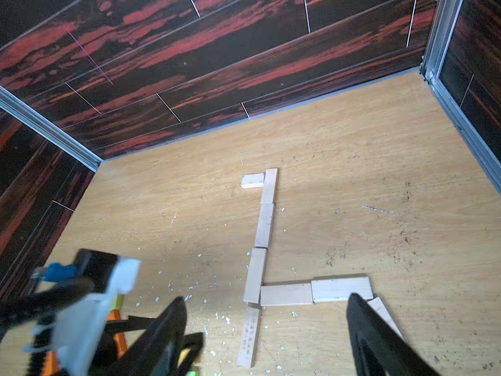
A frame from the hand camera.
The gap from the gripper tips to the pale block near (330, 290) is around 11.1 inches.
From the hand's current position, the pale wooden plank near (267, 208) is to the right.
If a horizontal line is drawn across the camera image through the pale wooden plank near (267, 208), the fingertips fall below it.
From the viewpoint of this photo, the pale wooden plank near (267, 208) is 17.8 inches away.
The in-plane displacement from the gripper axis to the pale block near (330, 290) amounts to 4.2 inches to the right and 7.8 inches down.
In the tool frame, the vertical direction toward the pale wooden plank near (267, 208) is down.
